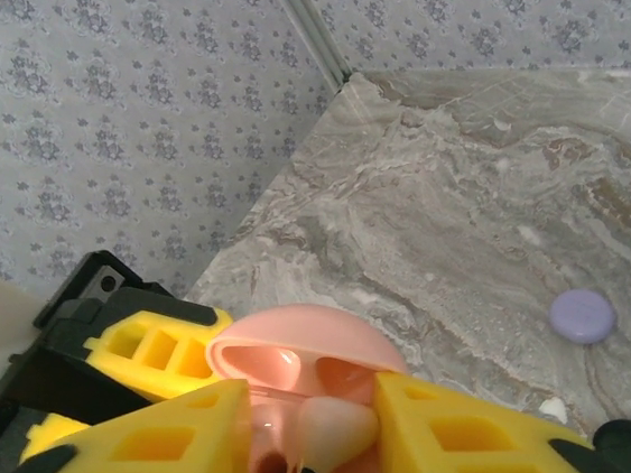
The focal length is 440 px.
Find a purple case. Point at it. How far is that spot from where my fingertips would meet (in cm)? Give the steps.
Where the fingertips would meet: at (311, 395), depth ≈ 9.3 cm
Purple case: at (582, 315), depth ≈ 37.8 cm
Forward = object depth - fingertip depth = 37.8 - 9.3 = 28.5 cm
Right of the fingertips ≈ 23.9 cm
Down from the fingertips ≈ 3.9 cm
Straight-line distance = sqrt(forward^2 + right^2 + down^2) = sqrt(28.5^2 + 23.9^2 + 3.9^2) = 37.4 cm
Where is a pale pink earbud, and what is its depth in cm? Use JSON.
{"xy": [333, 432], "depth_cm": 8.5}
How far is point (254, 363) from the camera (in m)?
0.10
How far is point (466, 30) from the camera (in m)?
0.64
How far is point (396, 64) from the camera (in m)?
0.79
